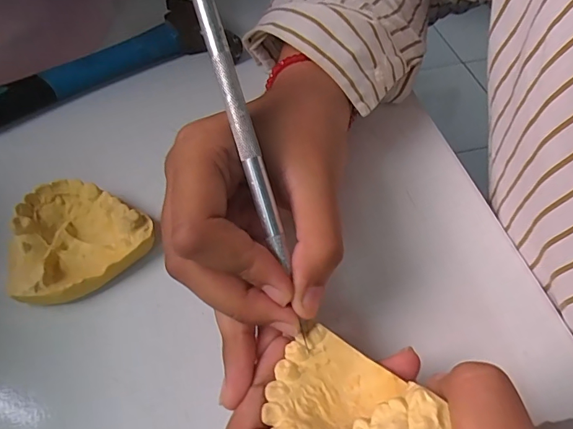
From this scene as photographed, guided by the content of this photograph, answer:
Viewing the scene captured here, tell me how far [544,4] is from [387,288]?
0.14 meters

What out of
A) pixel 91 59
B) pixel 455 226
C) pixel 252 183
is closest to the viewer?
pixel 252 183

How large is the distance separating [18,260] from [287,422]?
0.479ft

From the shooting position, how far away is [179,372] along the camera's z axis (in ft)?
0.60

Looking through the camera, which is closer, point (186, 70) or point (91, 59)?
point (91, 59)

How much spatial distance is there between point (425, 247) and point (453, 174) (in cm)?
5.5

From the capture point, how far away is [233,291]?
15.3 centimetres

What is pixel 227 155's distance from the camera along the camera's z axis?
15.6 cm

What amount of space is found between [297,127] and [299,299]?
0.226ft

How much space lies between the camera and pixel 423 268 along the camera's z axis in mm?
217

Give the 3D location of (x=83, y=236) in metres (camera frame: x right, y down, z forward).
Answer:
(-0.102, 0.011, 0.217)

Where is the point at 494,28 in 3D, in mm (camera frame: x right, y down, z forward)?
(101, -90, 208)

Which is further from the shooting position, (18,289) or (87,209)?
(87,209)

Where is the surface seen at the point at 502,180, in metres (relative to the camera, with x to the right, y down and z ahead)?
(0.110, -0.017, 0.220)

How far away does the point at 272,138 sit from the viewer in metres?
0.17

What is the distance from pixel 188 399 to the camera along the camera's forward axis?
0.18 m

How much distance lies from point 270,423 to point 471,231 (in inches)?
5.94

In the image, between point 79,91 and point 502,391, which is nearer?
point 502,391

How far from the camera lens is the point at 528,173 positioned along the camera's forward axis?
0.632 feet

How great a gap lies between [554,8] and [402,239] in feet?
0.39

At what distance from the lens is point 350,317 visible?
7.75 inches

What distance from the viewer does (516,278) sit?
0.696 ft

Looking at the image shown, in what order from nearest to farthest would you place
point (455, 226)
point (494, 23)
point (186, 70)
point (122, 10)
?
1. point (494, 23)
2. point (455, 226)
3. point (186, 70)
4. point (122, 10)
